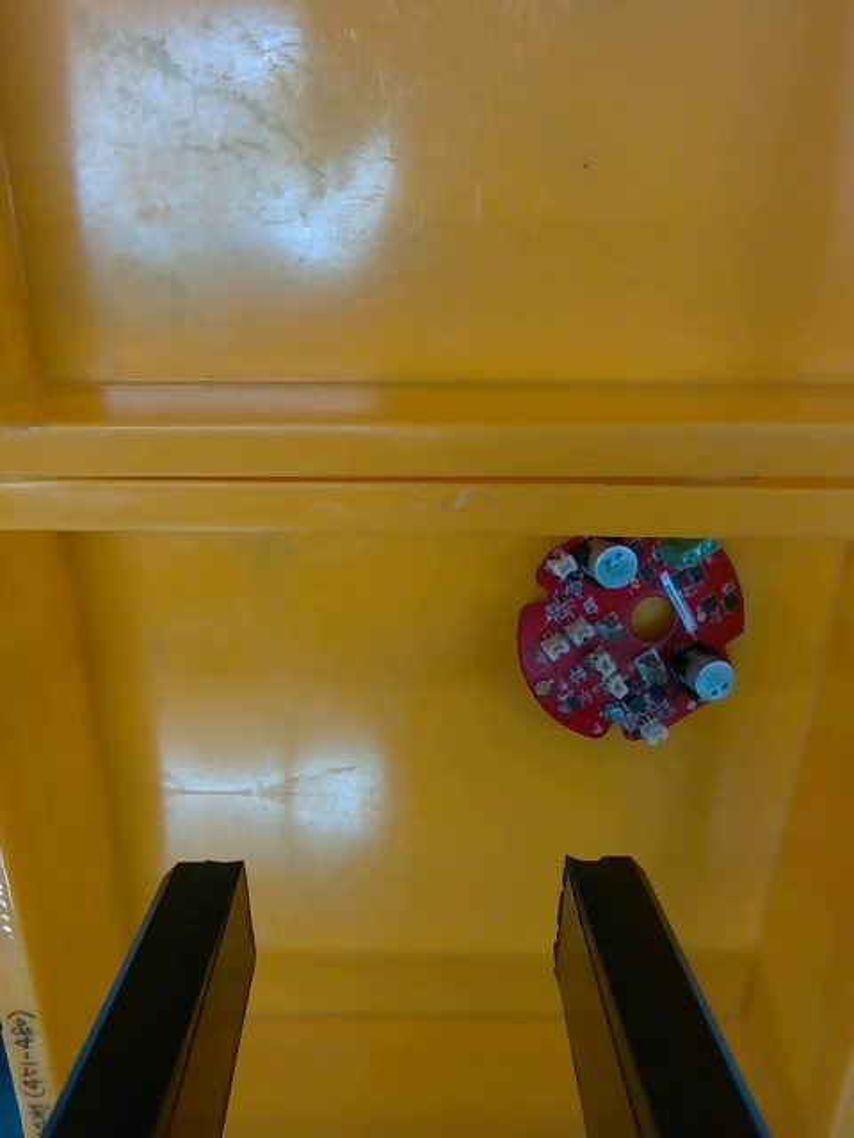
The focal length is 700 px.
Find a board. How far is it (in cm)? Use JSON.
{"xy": [632, 639], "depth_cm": 26.8}
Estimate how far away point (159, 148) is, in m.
0.22
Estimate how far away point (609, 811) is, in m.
0.30
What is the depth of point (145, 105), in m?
0.22
